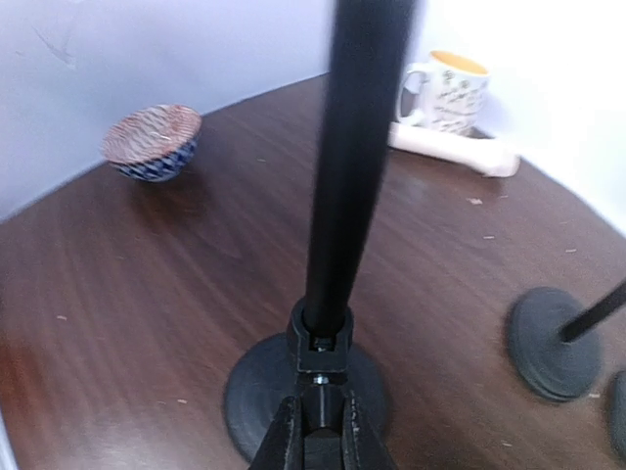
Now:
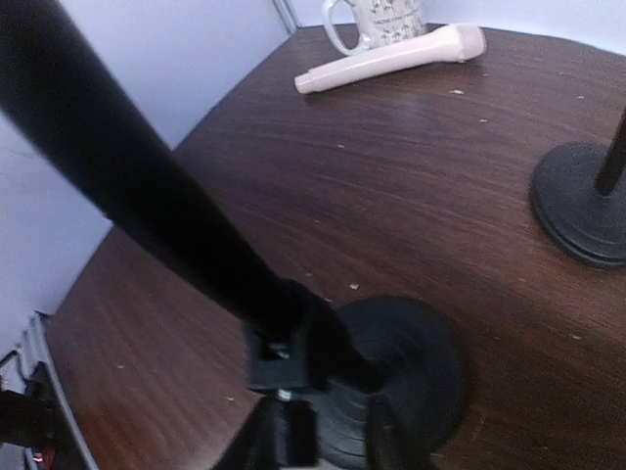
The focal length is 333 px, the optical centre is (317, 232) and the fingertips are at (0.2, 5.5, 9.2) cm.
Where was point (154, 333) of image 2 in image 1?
[113, 299]
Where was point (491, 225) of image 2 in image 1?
[468, 331]
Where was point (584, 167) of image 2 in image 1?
[558, 313]
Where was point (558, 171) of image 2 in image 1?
[537, 308]
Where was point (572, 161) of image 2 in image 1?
[551, 304]
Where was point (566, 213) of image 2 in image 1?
[532, 344]
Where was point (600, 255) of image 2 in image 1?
[545, 386]
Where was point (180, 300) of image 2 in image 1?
[154, 278]
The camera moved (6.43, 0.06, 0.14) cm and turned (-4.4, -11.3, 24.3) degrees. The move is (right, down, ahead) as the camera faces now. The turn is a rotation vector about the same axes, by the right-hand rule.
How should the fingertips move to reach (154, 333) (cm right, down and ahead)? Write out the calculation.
In image 1: (113, 299)
Lens distortion: significant, but it mostly cancels in the depth
Without the rotation = (113, 299) rotated by (4.4, 11.3, -24.3) degrees = (230, 326)
Disparity in x = 230 − 154 = 76 px
Pixels from centre = 230 − 317 = -87 px
Depth = (focal length × move right − pixels from centre × move ahead) ÷ disparity = (333 × 6.43 − (-87) × 0.14) ÷ 76 = (2141.19 − (-12.18)) ÷ 76 = 2153.37 ÷ 76 = 28.3 cm
Right of the camera ≈ -15.7 cm
Down from the camera ≈ 9.6 cm
Offset = (right, down, depth) − fingertips = (-15.7, 9.6, 28.3) − (0.2, 5.5, 9.2) = (-15.9, 4.1, 19.1) cm
Is that point where the fingertips would close? no
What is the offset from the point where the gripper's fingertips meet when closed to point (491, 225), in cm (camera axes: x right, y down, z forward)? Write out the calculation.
In image 1: (468, 331)
Lens distortion: too large to triangulate
Depth by eye ≈ 22.2 cm
Right of the camera ≈ 12.8 cm
Down from the camera ≈ -0.5 cm
Offset = (right, down, depth) − fingertips = (12.8, -0.5, 22.2) − (0.2, 5.5, 9.2) = (12.6, -6.0, 13.0) cm
Is that point where the fingertips would close? no
